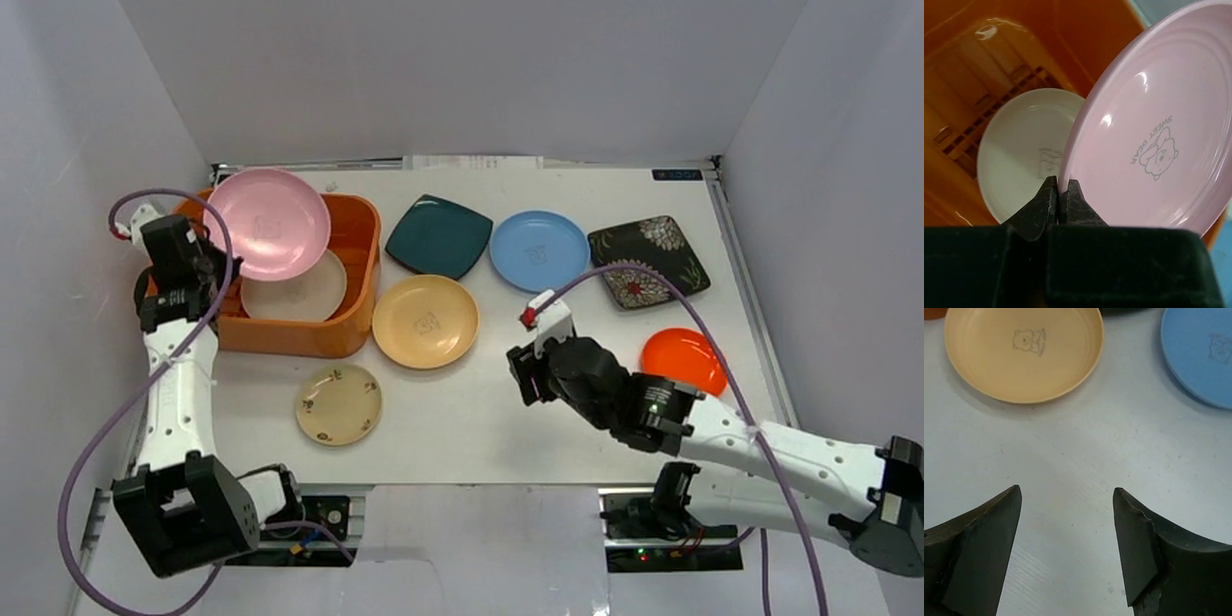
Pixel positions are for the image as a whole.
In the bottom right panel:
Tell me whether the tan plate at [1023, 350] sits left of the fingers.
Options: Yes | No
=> Yes
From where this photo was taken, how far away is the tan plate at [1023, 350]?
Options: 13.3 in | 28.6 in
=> 13.3 in
